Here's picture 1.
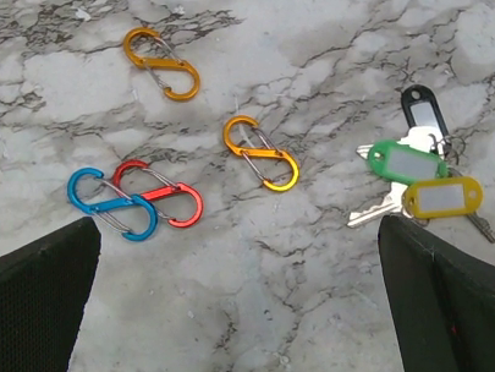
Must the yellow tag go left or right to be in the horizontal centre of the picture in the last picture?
Left.
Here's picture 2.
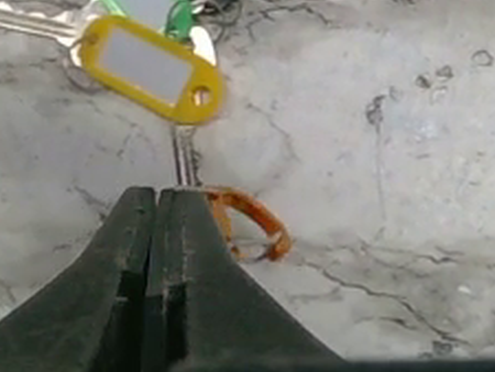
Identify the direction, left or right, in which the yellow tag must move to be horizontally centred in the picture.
Right.
